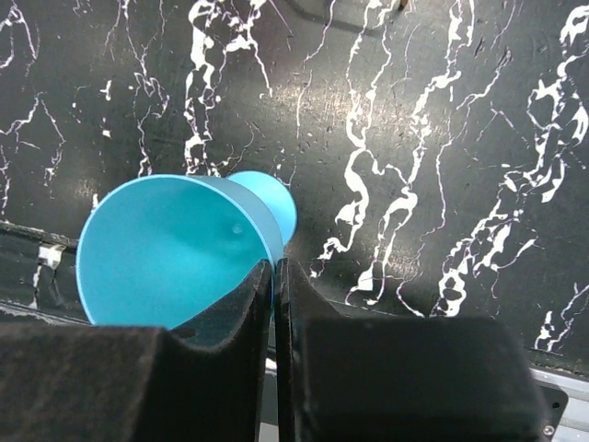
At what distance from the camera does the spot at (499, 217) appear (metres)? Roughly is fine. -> Close to 0.30m.
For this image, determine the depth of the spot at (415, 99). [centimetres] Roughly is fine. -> The camera is 29cm from the spot at (415, 99).
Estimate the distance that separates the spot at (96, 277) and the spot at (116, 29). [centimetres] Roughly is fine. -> Best guess: 23cm.
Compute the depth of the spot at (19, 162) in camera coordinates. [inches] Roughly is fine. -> Its depth is about 12in.
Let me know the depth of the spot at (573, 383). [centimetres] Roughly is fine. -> Approximately 32cm.
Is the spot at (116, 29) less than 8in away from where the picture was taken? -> no
